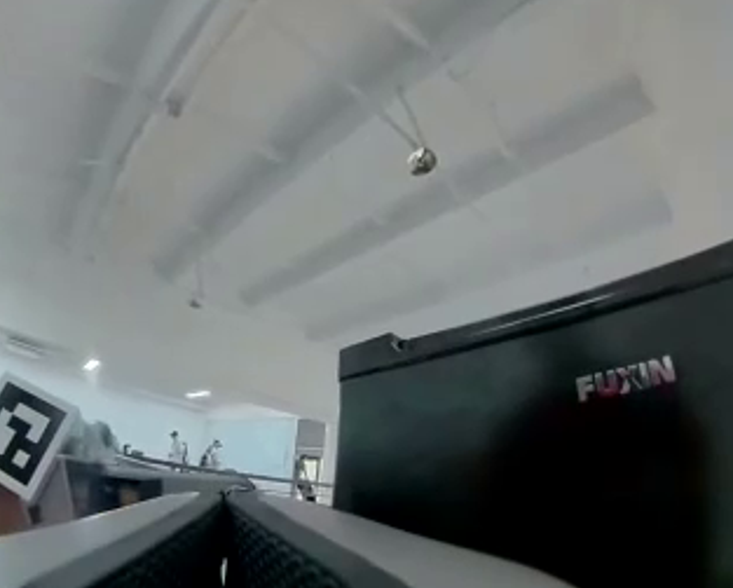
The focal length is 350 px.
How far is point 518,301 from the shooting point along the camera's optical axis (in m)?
5.174

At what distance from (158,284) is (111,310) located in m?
0.799

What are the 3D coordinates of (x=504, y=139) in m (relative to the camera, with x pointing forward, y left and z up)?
(3.167, -1.271, 1.333)

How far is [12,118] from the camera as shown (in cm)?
181.4

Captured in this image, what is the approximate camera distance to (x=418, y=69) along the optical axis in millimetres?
2397

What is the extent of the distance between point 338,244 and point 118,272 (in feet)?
10.162

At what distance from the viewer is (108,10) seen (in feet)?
5.009

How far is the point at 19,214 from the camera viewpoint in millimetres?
2736

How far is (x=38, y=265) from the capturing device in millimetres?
3312

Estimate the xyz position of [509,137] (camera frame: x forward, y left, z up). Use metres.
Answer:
(3.154, -1.312, 1.349)

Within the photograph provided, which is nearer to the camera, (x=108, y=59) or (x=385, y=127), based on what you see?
(x=108, y=59)

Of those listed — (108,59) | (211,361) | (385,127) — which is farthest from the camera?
(211,361)

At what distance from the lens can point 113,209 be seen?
117.59 inches

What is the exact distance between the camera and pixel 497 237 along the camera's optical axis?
167.89 inches

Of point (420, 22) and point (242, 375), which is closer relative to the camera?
point (420, 22)

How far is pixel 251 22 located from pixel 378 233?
257.1cm

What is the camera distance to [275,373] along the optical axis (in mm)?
5901

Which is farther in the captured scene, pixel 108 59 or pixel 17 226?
pixel 17 226

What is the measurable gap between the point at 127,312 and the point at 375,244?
11.702 feet

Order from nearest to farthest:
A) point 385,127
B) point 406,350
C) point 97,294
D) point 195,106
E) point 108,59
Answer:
point 406,350 < point 108,59 < point 195,106 < point 385,127 < point 97,294

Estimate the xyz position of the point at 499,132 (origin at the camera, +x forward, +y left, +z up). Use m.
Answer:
(3.095, -1.210, 1.366)

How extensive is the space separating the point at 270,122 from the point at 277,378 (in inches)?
172.95

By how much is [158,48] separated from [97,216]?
205.4 cm
